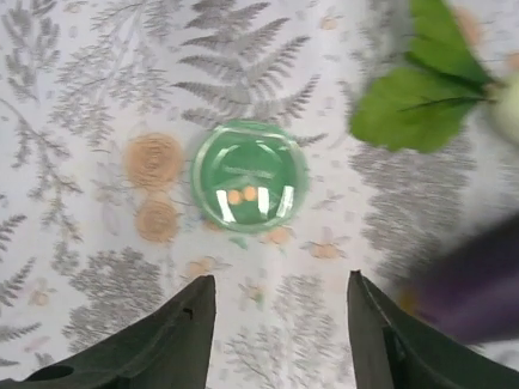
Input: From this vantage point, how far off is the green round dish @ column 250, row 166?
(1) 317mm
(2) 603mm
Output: (1)
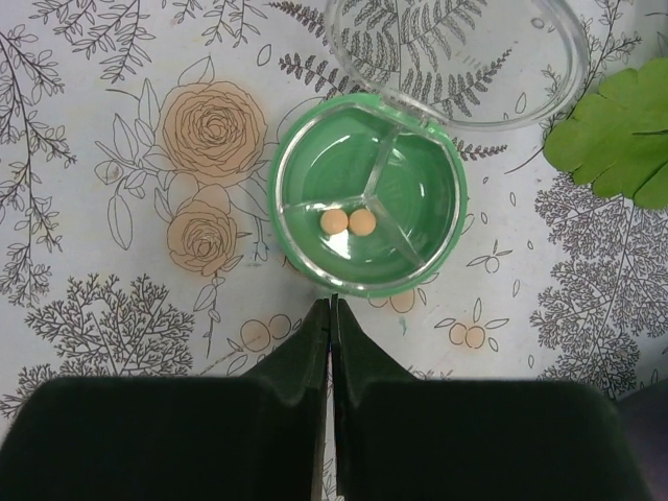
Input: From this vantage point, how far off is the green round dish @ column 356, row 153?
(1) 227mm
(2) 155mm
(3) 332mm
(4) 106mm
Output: (2)
